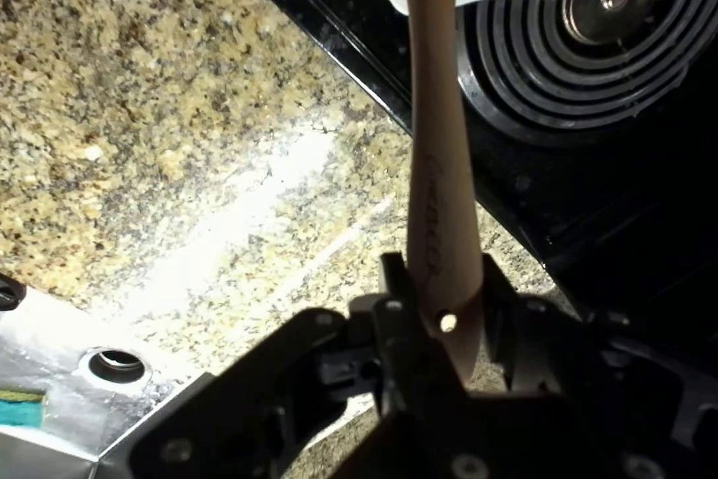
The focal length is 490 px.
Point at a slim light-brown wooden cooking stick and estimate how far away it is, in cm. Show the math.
Pixel: (444, 186)
Endpoints: (409, 191), (474, 191)
Apparent span = 474 − 409 = 65 px
Real span ≈ 2.0 cm
Depth = focal length × real span ÷ apparent span = 490 × 2.0 ÷ 65 = 15.1 cm
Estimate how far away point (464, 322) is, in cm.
14.6
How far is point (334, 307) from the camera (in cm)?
57.2
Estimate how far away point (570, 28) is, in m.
0.35
